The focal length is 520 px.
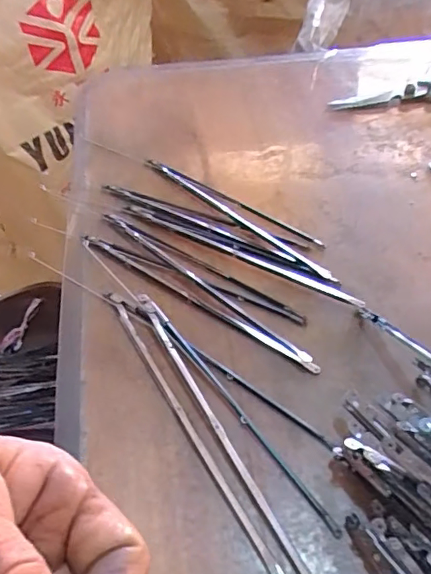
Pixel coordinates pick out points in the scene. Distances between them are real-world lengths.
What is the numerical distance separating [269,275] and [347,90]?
10.46 inches

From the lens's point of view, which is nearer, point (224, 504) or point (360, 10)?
point (224, 504)

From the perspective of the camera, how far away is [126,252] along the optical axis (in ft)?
1.173

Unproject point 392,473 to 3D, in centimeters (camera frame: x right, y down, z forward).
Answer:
(7.8, 8.2, 23.1)

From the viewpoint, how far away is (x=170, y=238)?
0.367 m

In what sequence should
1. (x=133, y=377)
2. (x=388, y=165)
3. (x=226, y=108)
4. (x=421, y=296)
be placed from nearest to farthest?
1. (x=133, y=377)
2. (x=421, y=296)
3. (x=388, y=165)
4. (x=226, y=108)

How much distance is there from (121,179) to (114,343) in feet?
0.532

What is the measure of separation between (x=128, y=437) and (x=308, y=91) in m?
0.382

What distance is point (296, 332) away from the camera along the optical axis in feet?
1.031

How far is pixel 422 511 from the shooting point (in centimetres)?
22.2

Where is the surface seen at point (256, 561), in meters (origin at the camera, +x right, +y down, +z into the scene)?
(0.018, 0.120, 0.232)

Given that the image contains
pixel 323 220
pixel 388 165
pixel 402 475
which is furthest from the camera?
pixel 388 165

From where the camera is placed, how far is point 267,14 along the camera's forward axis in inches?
32.94

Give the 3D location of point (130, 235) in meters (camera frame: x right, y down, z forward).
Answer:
(-0.061, -0.037, 0.370)

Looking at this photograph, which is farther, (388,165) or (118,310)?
(388,165)

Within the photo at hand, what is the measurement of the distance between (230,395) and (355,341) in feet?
0.276

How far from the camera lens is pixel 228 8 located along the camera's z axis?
0.820m

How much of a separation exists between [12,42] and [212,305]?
537 mm

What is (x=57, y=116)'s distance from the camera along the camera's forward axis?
2.429 feet

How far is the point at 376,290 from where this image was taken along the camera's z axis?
1.094ft

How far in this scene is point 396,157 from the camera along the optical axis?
1.403ft

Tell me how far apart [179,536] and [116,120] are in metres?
0.364

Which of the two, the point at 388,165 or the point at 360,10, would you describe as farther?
the point at 360,10
